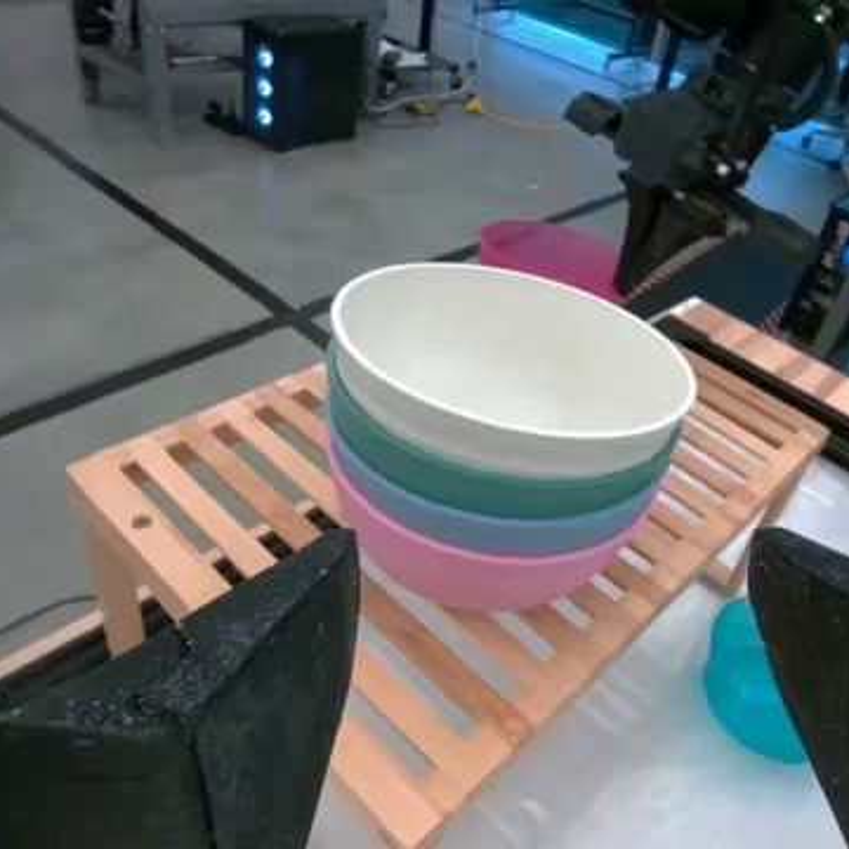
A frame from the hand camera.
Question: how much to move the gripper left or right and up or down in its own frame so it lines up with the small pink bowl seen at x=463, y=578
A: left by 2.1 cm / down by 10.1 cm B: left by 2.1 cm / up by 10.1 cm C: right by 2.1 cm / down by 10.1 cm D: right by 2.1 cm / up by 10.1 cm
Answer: A

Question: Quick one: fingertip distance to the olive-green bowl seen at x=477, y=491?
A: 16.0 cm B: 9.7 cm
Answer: A

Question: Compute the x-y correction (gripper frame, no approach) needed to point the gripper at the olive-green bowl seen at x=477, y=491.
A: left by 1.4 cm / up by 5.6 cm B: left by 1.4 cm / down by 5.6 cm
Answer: B

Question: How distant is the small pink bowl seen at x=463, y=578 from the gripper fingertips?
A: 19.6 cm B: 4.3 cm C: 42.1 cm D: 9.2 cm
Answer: A

